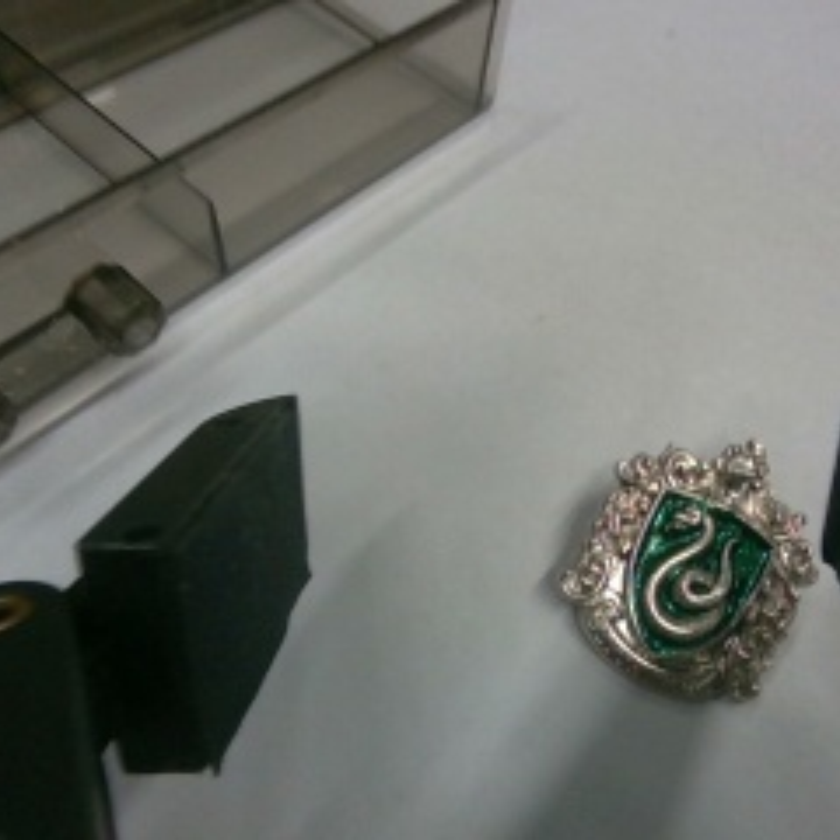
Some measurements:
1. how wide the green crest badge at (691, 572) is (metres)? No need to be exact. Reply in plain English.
The green crest badge at (691, 572) has a width of 0.03 m.
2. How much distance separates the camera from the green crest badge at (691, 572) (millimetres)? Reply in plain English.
The camera sees the green crest badge at (691, 572) at a depth of 113 mm.
